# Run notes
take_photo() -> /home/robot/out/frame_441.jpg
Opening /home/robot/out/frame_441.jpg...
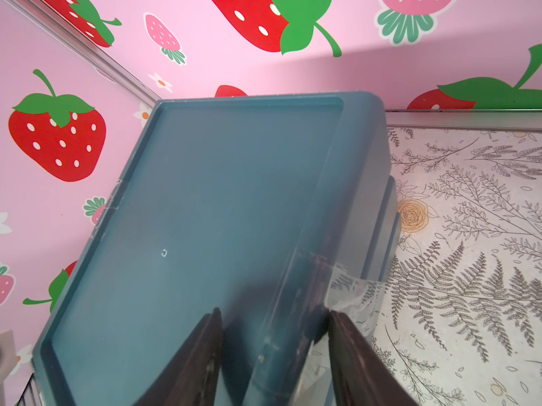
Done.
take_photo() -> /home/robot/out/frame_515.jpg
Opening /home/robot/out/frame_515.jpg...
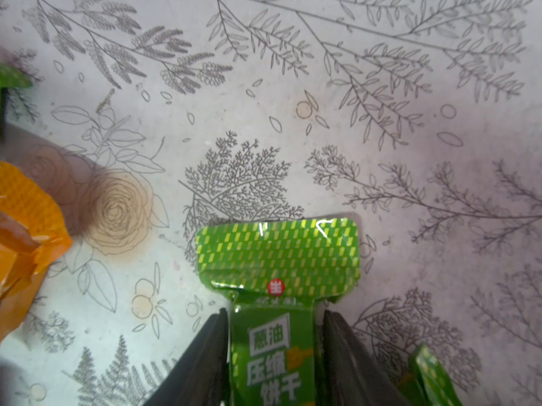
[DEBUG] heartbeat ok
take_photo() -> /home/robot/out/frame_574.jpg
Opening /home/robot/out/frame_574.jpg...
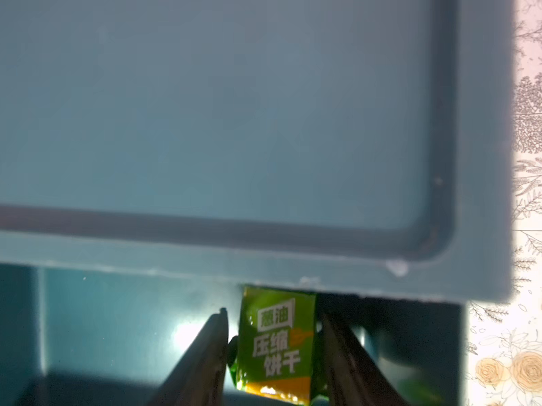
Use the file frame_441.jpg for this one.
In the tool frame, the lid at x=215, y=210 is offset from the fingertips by 1 in to the left, 1 in up and 2 in forward.
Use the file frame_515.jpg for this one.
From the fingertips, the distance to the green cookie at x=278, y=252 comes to 1 in.
